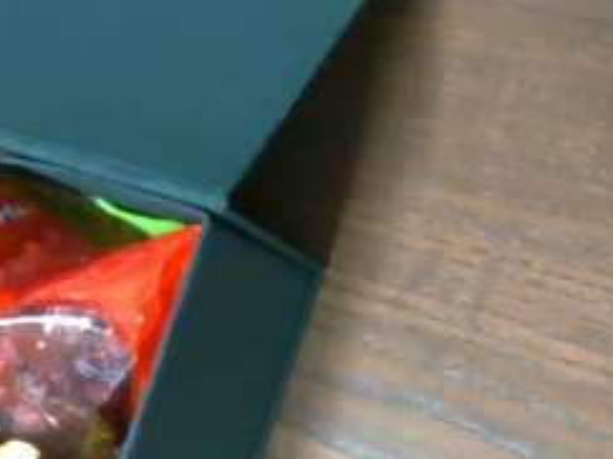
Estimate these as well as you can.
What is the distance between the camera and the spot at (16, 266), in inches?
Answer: Approx. 10.4 in
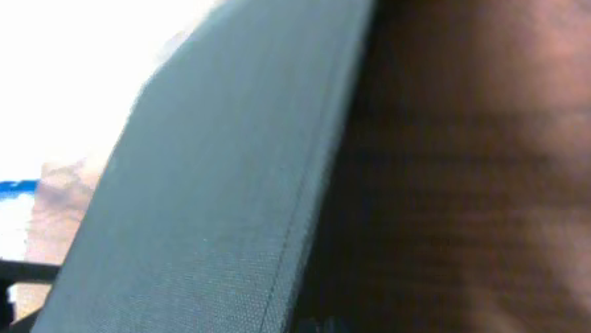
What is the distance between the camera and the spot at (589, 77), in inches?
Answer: Approx. 4.2 in
